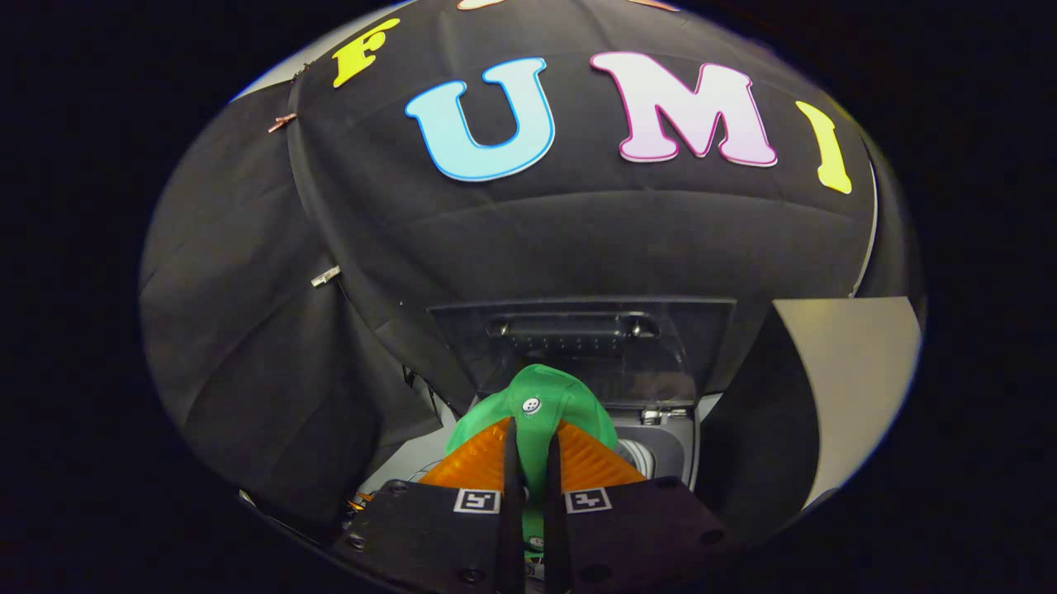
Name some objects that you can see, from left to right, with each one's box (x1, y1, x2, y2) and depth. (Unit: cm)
blue letter U: [405, 57, 555, 182], 39.7 cm
clear plastic lid: [429, 297, 735, 408], 28.6 cm

